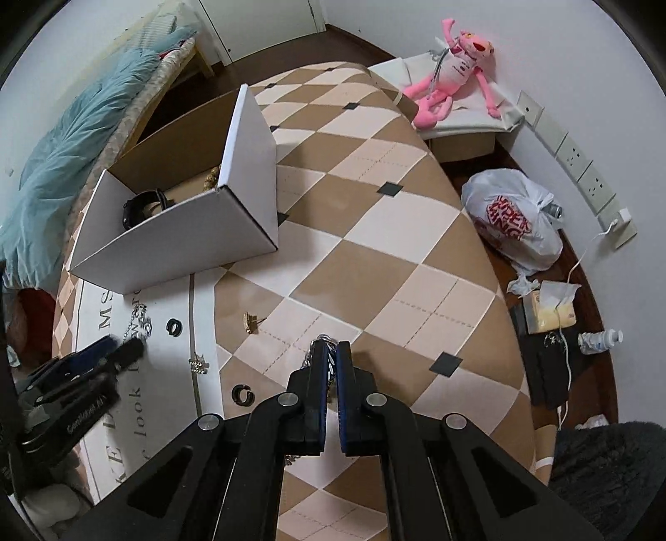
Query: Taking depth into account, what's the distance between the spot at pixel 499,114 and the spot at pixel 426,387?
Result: Around 74.2 centimeters.
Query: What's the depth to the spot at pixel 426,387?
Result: That's 12.4 centimeters.
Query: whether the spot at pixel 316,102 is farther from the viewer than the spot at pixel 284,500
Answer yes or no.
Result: Yes
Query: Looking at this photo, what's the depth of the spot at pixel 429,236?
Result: About 15.2 centimeters.
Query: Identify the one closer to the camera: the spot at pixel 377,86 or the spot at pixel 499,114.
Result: the spot at pixel 377,86
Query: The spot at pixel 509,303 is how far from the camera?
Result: Around 51.9 centimeters.
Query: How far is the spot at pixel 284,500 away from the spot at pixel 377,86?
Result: Around 38.4 centimeters, point to point.
